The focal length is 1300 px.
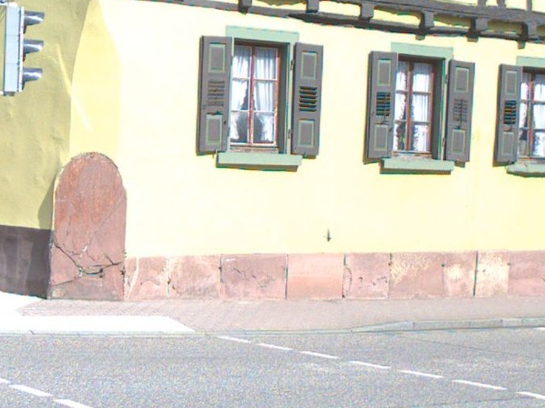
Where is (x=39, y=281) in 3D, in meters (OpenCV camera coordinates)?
(-2.84, 0.91, 15.79)

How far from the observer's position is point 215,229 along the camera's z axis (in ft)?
54.1

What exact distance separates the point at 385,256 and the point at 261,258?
7.40ft

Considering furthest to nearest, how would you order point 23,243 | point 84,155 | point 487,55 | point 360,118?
point 487,55 > point 360,118 > point 23,243 > point 84,155

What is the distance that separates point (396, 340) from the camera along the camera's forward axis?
14.6 m

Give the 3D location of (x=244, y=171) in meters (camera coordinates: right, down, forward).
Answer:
(-0.36, -0.40, 16.73)

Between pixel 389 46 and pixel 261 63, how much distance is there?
89.2 inches

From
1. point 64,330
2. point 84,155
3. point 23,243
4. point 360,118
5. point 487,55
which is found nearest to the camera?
point 64,330

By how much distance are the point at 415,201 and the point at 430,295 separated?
4.53ft

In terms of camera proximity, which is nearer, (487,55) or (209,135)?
(209,135)

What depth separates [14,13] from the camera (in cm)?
1663

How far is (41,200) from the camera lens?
615 inches

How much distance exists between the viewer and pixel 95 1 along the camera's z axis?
15.3 meters

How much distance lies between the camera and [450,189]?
19.2 m

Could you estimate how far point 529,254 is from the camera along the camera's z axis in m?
19.9

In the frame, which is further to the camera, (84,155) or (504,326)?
(504,326)

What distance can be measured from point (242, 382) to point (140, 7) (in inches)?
259

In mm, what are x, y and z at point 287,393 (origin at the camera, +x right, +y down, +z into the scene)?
(113, 1368, 9991)

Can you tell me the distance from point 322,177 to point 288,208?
69cm

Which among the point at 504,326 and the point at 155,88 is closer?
the point at 155,88

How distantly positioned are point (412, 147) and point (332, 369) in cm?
796

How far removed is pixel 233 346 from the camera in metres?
13.0

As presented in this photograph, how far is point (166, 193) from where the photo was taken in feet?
52.4
